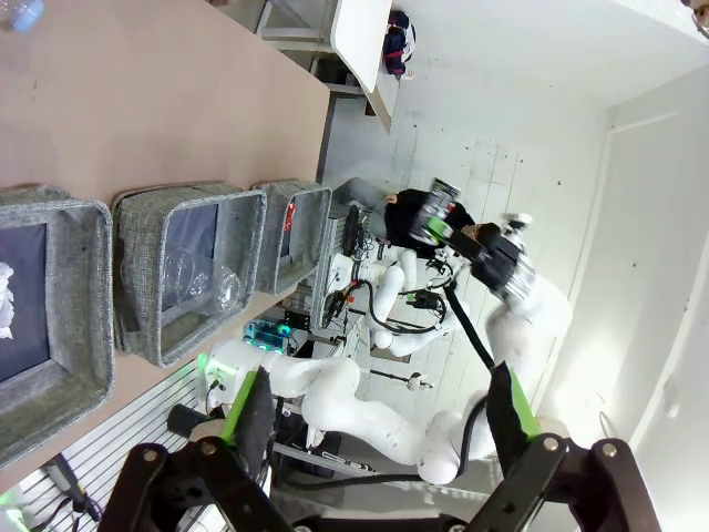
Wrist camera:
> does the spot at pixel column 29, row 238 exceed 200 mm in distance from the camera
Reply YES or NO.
YES
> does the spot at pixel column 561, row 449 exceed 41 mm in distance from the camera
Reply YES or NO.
YES
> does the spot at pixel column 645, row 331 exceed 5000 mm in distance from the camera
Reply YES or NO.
NO
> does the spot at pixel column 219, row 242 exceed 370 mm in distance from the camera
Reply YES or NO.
YES
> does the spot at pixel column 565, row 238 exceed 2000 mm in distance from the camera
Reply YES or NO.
YES
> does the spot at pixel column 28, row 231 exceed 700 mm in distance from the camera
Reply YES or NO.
NO
